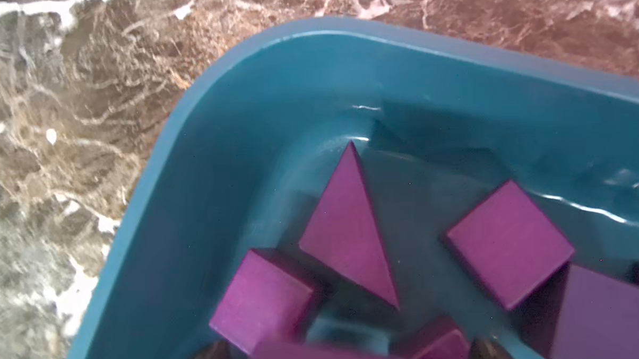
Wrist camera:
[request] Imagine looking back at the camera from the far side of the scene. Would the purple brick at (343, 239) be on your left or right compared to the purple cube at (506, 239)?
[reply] right
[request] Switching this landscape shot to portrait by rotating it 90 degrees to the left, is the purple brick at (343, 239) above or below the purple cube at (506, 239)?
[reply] below
